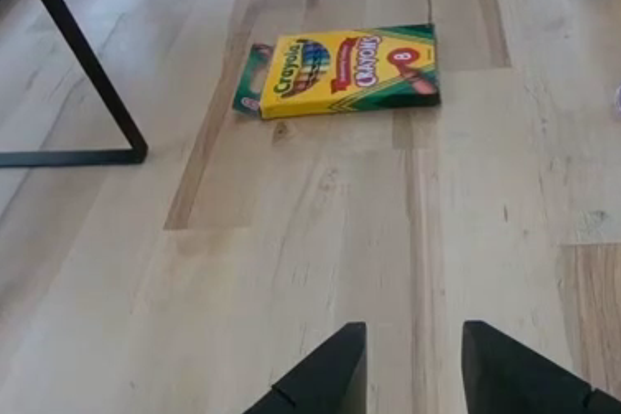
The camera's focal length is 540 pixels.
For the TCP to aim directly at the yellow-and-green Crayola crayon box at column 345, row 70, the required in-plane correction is 25 mm left and 47 mm up.
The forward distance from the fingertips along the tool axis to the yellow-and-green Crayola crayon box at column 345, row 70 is 219 mm.
